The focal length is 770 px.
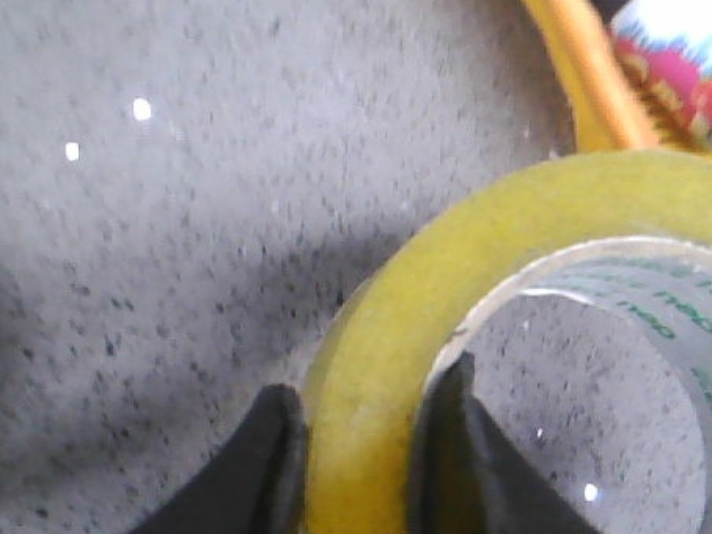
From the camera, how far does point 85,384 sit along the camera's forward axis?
21.2cm

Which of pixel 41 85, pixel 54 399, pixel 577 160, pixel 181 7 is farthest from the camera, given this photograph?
pixel 181 7

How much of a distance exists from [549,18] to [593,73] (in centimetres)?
2.4

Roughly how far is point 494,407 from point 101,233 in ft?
0.429

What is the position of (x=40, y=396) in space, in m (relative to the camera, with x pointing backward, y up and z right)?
(-0.208, -0.034, -0.083)

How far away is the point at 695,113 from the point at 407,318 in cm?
19.0

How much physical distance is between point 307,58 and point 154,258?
86 mm

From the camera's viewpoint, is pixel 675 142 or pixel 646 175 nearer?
pixel 646 175

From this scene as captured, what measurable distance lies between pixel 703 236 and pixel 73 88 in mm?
184

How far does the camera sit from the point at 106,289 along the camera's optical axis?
22.0 centimetres

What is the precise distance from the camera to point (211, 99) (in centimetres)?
24.5

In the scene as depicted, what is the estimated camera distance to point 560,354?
257mm

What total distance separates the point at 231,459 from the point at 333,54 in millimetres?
195

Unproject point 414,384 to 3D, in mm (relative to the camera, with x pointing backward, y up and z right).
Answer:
(-112, -17, 9)

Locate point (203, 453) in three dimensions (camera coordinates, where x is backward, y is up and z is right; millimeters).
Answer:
(-215, -52, -42)

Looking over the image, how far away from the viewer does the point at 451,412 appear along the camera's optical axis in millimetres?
104

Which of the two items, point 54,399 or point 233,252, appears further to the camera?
point 233,252

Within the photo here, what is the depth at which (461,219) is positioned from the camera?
0.119 meters

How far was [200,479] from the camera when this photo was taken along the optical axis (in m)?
0.087

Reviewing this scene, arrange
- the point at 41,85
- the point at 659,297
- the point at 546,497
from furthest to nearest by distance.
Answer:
the point at 41,85
the point at 659,297
the point at 546,497

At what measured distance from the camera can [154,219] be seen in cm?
23.0

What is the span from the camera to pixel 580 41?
0.211 metres
